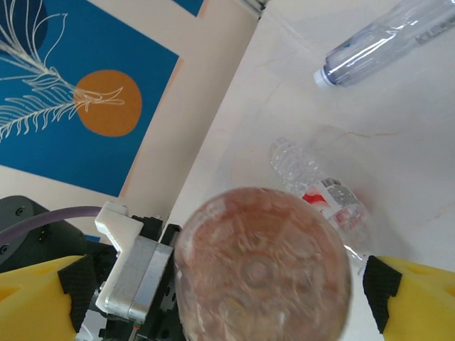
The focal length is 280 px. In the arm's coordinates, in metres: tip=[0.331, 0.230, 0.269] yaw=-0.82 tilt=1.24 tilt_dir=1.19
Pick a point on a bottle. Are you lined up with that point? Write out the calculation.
Bottle: pixel (414, 21)
Spot straight below the gripper: (230, 270)
Gap right in the picture ≈ 0.072 m
Gap up in the picture ≈ 0.293 m
Picture right, in the arm's axes = (cos(yaw), sin(yaw)) = (cos(-0.82), sin(-0.82)) = (0.682, -0.731)
Picture up, in the arm's axes = (-sin(yaw), cos(yaw)) = (0.731, 0.682)
Move = gap right · picture right + gap up · picture up = 0.072 · (0.682, -0.731) + 0.293 · (0.731, 0.682) = (0.263, 0.147) m
Goal = tip + move = (0.331, 0.230) + (0.263, 0.147) = (0.594, 0.377) m
Length of the move = √(0.263² + 0.147²) = 0.301 m
Lined up (within 0.02 m)? 0.301 ≥ 0.02, so no
